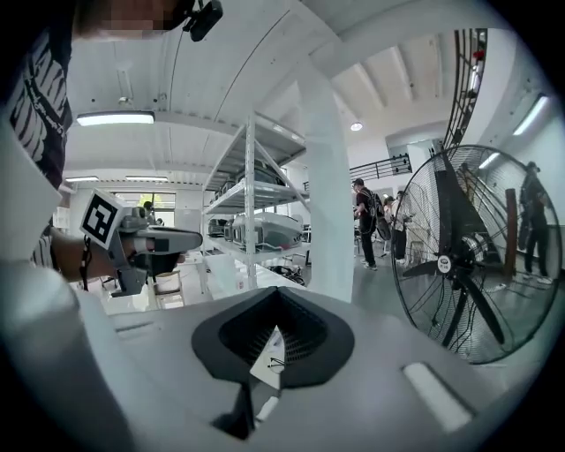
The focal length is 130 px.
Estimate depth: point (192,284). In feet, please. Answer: 7.6
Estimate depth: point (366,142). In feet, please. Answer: 15.2
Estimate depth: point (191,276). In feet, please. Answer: 8.8
